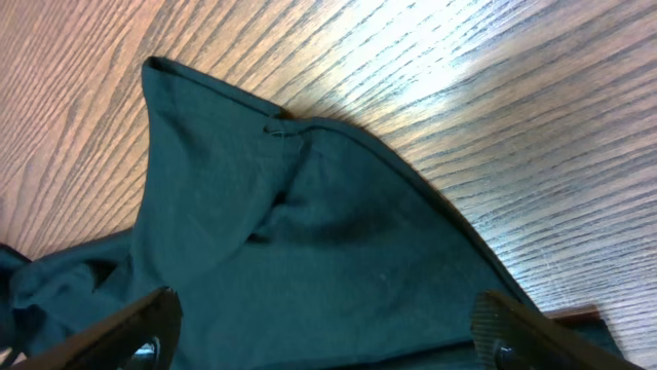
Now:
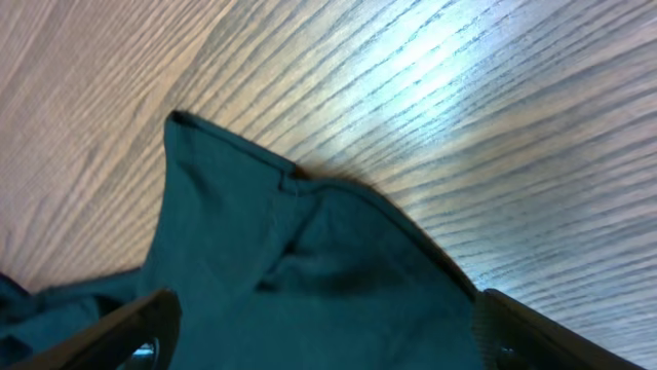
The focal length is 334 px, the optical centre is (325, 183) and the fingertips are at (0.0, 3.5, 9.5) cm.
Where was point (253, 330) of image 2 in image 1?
[247, 283]
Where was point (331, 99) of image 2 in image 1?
[317, 32]
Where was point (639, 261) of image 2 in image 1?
[649, 194]
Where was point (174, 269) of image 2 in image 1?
[165, 228]
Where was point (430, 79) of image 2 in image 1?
[424, 1]
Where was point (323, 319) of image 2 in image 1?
[318, 268]
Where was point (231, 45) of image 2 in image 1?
out of view
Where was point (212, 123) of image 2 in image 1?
[193, 68]
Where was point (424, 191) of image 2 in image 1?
[420, 130]
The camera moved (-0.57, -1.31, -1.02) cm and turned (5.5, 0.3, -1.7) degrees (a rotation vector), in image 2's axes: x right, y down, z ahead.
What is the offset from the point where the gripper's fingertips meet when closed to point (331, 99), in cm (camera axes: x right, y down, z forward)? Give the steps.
Match in image 1: (317, 32)
Lens distortion: small
Without the rotation = (317, 32) rotated by (-5.5, -0.3, 1.7) degrees = (319, 69)
Disparity in y = 69 - 99 = -30 px
Pixels from centre = 69 - 183 = -114 px
Depth = (focal length * move down - pixels from centre * move ahead) / disparity = (334 * (-1.31) - (-114) * (-1.02)) / (-30) = (-437.54 - 116.28) / (-30) = -553.82 / (-30) = 18.5 cm
Right of the camera = (x - centre x) * depth / focal length = (331 - 325) * 18.5 / 334 = 0.3 cm
Down from the camera = (y - centre y) * depth / focal length = (99 - 183) * 18.5 / 334 = -4.7 cm
Offset = (right, down, depth) - fingertips = (0.3, -4.7, 18.5) - (0.0, 3.5, 9.5) = (0.3, -8.2, 9.0) cm
Would the fingertips close on that exact spot? no
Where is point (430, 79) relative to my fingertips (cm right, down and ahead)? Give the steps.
Match in image 1: (424, 1)
Lens distortion: small
Without the rotation = (424, 1) rotated by (-5.5, -0.3, 1.7) degrees = (422, 44)
Disparity in y = 44 - 79 = -35 px
Pixels from centre = 44 - 183 = -139 px
Depth = (focal length * move down - pixels from centre * move ahead) / disparity = (334 * (-1.31) - (-139) * (-1.02)) / (-35) = (-437.54 - 141.78) / (-35) = -579.32 / (-35) = 16.6 cm
Right of the camera = (x - centre x) * depth / focal length = (430 - 325) * 16.6 / 334 = 5.2 cm
Down from the camera = (y - centre y) * depth / focal length = (79 - 183) * 16.6 / 334 = -5.2 cm
Offset = (right, down, depth) - fingertips = (5.2, -5.2, 16.6) - (0.0, 3.5, 9.5) = (5.2, -8.7, 7.1) cm
Would the fingertips close on that exact spot? no
